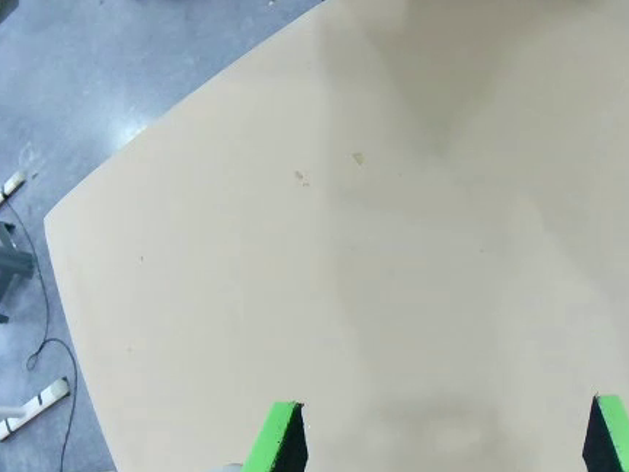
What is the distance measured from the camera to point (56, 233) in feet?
1.975

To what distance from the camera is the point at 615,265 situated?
36.3cm

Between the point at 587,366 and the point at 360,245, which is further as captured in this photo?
the point at 360,245

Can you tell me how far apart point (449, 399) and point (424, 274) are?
4.07 inches

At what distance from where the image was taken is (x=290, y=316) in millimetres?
456

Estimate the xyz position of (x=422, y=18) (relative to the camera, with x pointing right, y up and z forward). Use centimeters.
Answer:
(10.4, 21.5, 48.1)

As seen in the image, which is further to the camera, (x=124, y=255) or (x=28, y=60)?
(x=28, y=60)

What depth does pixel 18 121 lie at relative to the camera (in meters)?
2.168

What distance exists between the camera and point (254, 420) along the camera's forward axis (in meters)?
0.445

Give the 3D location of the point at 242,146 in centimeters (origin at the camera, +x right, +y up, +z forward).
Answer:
(-7.3, 9.0, 52.1)

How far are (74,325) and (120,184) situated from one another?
6.66 inches

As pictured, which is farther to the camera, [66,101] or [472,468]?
[66,101]

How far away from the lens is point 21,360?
71.90 inches

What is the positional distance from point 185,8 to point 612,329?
6.459 feet

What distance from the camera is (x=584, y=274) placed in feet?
1.217

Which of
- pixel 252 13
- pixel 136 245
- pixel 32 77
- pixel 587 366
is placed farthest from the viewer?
pixel 32 77

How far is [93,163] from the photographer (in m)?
1.867

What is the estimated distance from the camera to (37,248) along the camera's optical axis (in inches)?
74.83

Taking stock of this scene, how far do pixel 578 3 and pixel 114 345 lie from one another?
0.582 meters

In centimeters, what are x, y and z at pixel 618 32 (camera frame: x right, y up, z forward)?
(27.6, 18.9, 40.3)

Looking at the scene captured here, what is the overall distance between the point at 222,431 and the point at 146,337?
0.128 meters

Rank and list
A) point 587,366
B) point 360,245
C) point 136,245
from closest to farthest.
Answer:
point 587,366, point 360,245, point 136,245

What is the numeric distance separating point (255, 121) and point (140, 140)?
15.3 cm
